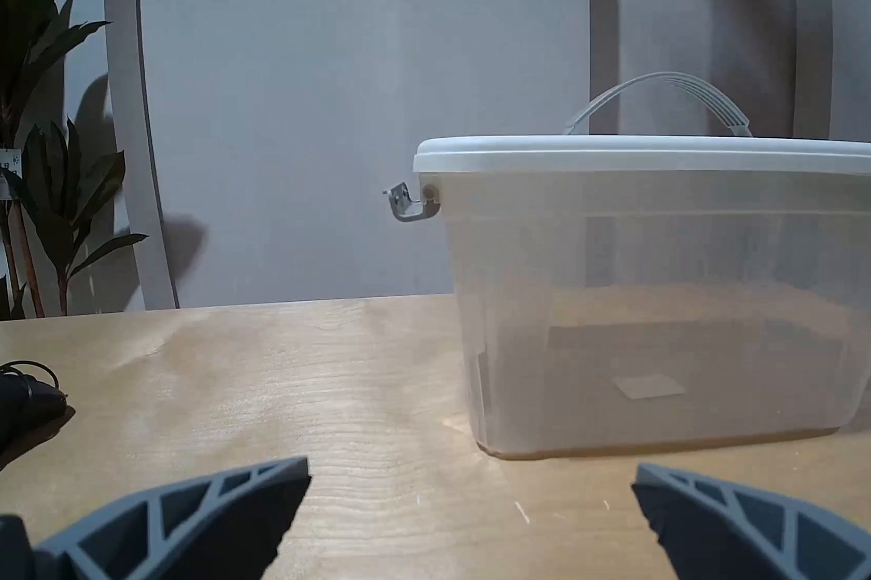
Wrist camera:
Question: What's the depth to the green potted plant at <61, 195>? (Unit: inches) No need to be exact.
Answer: 45 inches

